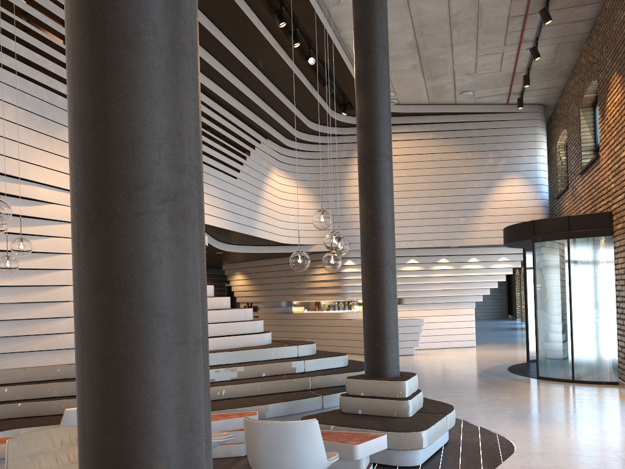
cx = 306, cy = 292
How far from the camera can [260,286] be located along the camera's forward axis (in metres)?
16.5

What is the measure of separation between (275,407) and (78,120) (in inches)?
201

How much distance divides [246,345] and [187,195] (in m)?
6.07

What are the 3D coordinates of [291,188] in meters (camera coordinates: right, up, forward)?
(-0.37, 2.59, 13.36)

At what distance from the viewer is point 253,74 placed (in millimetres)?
9639

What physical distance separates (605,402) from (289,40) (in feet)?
24.6

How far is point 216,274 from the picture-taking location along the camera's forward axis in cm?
1798

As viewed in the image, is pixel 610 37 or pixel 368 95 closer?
pixel 368 95

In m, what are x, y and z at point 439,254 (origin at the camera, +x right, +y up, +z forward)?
(3.49, 1.00, 14.07)

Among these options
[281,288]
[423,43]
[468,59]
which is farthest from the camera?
[281,288]

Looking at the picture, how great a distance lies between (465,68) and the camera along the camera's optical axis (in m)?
11.1

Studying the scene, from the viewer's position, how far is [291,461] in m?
3.62

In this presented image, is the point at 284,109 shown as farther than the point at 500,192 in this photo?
No

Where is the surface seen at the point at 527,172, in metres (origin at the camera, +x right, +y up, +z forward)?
(5.48, 2.97, 13.31)

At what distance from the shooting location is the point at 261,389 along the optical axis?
6.66 metres

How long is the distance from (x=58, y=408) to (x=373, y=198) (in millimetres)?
4091

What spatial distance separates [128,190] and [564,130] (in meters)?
13.4

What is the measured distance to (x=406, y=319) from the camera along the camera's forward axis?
1361 centimetres

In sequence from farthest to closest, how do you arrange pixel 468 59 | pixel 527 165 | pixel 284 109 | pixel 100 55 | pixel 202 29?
1. pixel 527 165
2. pixel 284 109
3. pixel 468 59
4. pixel 202 29
5. pixel 100 55

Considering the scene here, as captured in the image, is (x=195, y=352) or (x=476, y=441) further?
(x=476, y=441)

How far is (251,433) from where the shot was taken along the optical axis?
3702mm

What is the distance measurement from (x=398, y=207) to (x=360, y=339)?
353cm

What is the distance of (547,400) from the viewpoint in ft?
25.0
